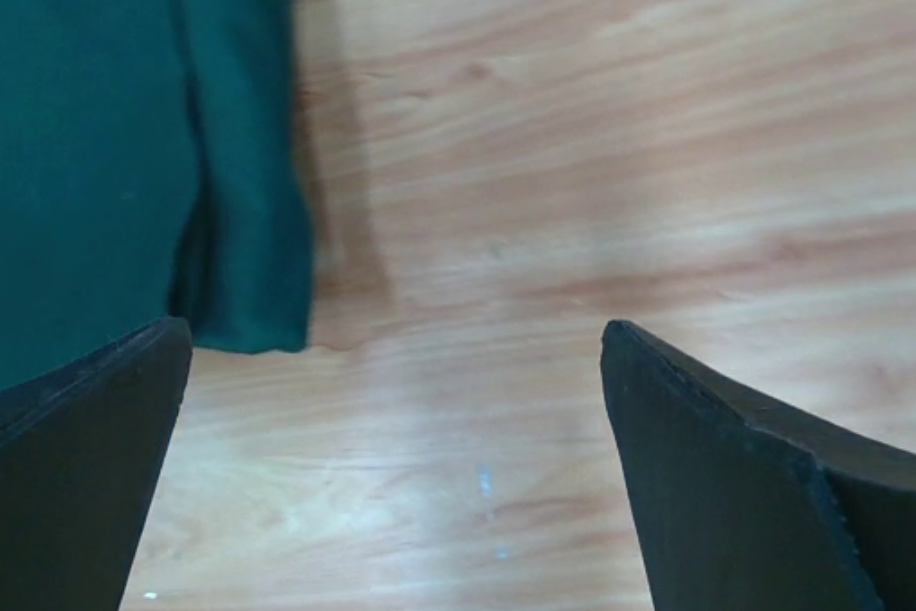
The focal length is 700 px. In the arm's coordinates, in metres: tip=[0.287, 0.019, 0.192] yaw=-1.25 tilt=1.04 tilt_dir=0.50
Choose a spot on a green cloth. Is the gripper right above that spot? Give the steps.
Green cloth: at (121, 191)
Going straight down, the gripper lands at: (521, 347)
Error right in the picture ≈ -0.174 m
Error up in the picture ≈ 0.070 m
Picture right, in the arm's axes = (cos(yaw), sin(yaw)) = (cos(-1.25), sin(-1.25)) = (0.315, -0.949)
Picture up, in the arm's axes = (-sin(yaw), cos(yaw)) = (0.949, 0.315)
Move = error right × picture right + error up × picture up = -0.174 × (0.315, -0.949) + 0.070 × (0.949, 0.315) = (0.012, 0.187) m
Target = tip + move = (0.287, 0.019) + (0.012, 0.187) = (0.299, 0.206) m
Length of the move = √(0.012² + 0.187²) = 0.187 m
Lined up (within 0.02 m)? 0.187 ≥ 0.02, so no
